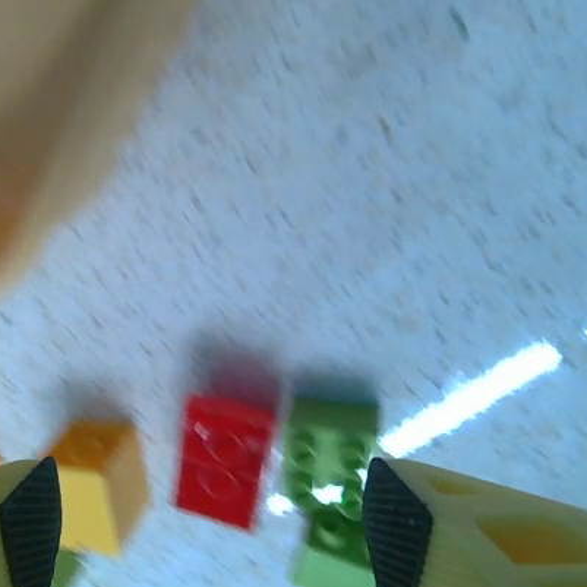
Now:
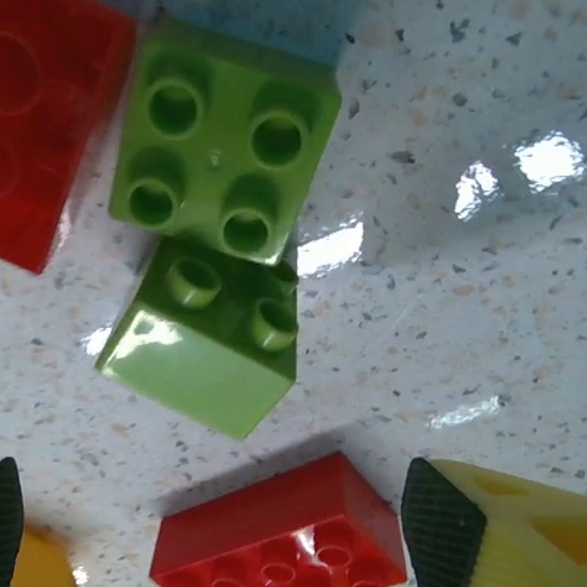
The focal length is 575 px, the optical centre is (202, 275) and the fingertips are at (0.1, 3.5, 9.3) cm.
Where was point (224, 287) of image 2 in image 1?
[350, 534]
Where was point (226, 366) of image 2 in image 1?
[360, 577]
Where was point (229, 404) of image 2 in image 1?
out of view
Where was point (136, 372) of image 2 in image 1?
[313, 583]
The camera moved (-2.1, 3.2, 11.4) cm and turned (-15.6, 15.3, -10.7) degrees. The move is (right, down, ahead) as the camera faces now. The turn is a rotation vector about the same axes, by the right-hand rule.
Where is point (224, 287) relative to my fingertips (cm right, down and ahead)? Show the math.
In image 1: (350, 534)
Lens distortion: small
Corrected for the turn = (350, 534) rotated by (15.6, -15.3, 10.7) degrees = (156, 366)
Parallax in y = 366 - 287 = 79 px
Pixels from centre = 366 - 275 = 91 px
Depth = (focal length × move down - pixels from centre × move ahead) / parallax = (575 × 3.2 - 91 × 11.4) / 79 = (1840 - 1037.4) / 79 = 802.6 / 79 = 10.2 cm
Right of the camera = (x - centre x) × depth / focal length = (224 - 202) × 10.2 / 575 = 0.4 cm
Down from the camera = (y - centre y) × depth / focal length = (287 - 275) × 10.2 / 575 = 0.2 cm
From the fingertips = (right, down, depth) - fingertips = (0.4, 0.2, 10.2) - (0.1, 3.5, 9.3) = (0.3, -3.3, 0.9) cm
Between the fingers? no
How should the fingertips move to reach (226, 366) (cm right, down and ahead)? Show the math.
In image 1: (360, 577)
Lens distortion: small
Corrected for the turn = (360, 577) rotated by (15.6, -15.3, 10.7) degrees = (158, 401)
Parallax in x = 158 - 226 = -68 px
Pixels from centre = 158 - 202 = -44 px
Depth = (focal length × move right - pixels from centre × move ahead) / parallax = (575 × (-2.1) - (-44) × 11.4) / (-68) = (-1207.5 - (-501.6)) / (-68) = -705.9 / (-68) = 10.4 cm
Right of the camera = (x - centre x) × depth / focal length = (226 - 202) × 10.4 / 575 = 0.4 cm
Down from the camera = (y - centre y) × depth / focal length = (366 - 275) × 10.4 / 575 = 1.6 cm
From the fingertips = (right, down, depth) - fingertips = (0.4, 1.6, 10.4) - (0.1, 3.5, 9.3) = (0.3, -1.9, 1.1) cm
Between the fingers? no
